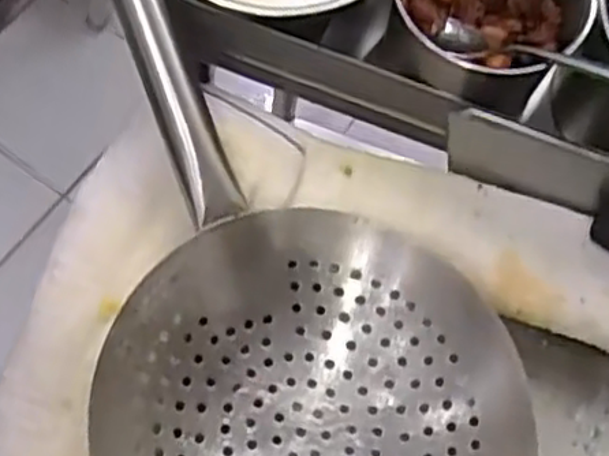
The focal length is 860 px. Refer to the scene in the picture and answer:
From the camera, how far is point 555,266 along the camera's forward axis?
0.516 m

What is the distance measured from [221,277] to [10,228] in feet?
2.974

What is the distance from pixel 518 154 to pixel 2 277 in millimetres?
975

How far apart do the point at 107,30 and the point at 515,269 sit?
102.6 centimetres

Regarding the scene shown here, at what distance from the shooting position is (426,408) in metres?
0.512

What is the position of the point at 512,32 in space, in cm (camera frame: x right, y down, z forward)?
(12.7, -12.0, 53.5)

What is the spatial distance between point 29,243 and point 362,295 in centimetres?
89.8

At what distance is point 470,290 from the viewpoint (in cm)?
50.6

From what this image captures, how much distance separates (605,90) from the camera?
0.540 metres

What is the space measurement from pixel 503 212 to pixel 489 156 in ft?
0.115

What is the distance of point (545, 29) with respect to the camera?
1.768 feet

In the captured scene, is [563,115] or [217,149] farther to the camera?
[563,115]

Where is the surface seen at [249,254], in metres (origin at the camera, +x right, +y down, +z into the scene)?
(-0.033, 0.016, 0.510)

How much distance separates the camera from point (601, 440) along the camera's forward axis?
53.9 centimetres

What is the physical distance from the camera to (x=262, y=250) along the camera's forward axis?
512 millimetres

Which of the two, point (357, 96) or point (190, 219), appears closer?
point (190, 219)

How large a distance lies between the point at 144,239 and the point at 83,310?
0.053m

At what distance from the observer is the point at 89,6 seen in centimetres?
138.5

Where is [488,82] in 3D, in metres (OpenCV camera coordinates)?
(0.104, -0.083, 0.497)

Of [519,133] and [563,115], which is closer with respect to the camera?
[519,133]

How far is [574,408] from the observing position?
0.543m
